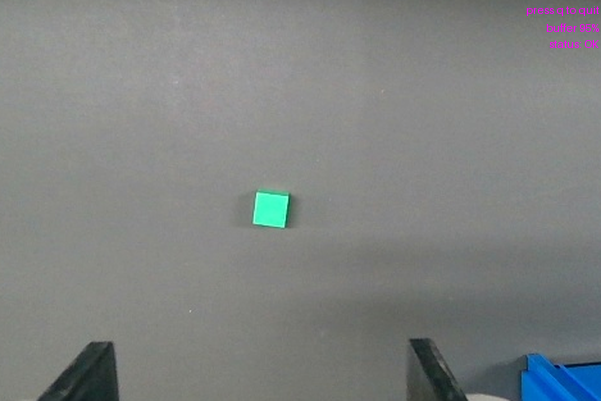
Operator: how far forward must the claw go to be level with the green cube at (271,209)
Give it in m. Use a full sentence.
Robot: The fingertips would draw even with the green cube at (271,209) after a forward move of 0.399 m.
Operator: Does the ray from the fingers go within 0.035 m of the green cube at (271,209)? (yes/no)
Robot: yes
